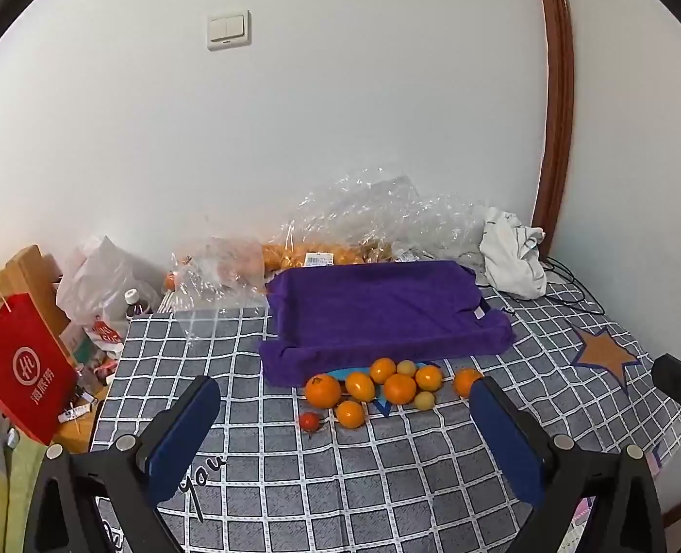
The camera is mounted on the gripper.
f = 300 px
Operator: Of point <576, 339> and point <360, 39>, which lies nearer to the camera?
Robot: Point <576, 339>.
Operator: Does point <591, 404> lie beyond 64 cm of the camera?
Robot: No.
Operator: depth of point <601, 296>
Robot: Around 52.5 cm.
Operator: Which of point <367, 253> and point <242, 433> is at the greater distance from the camera?
Robot: Point <367, 253>.
